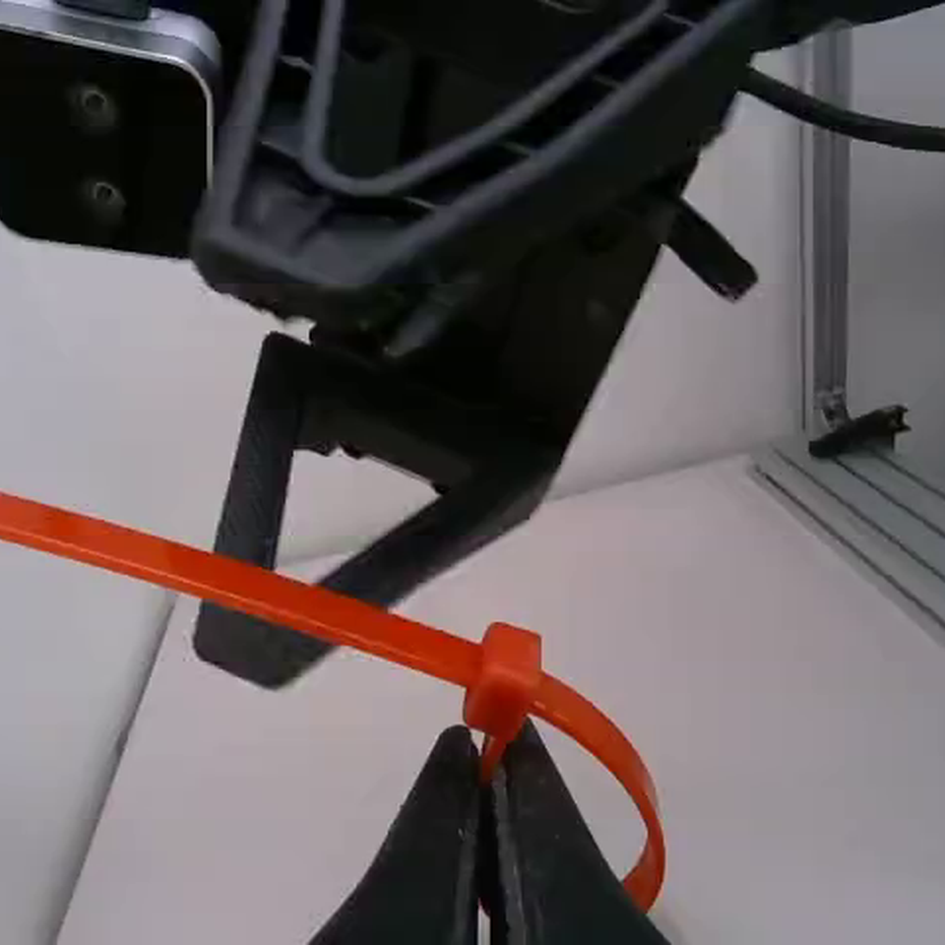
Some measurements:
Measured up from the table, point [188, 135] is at 44 centimetres.
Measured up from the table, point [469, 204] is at 42 centimetres.
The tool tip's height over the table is 36 centimetres.
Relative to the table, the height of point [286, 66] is 44 centimetres.
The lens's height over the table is 43 centimetres.
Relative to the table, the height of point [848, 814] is 0 centimetres.
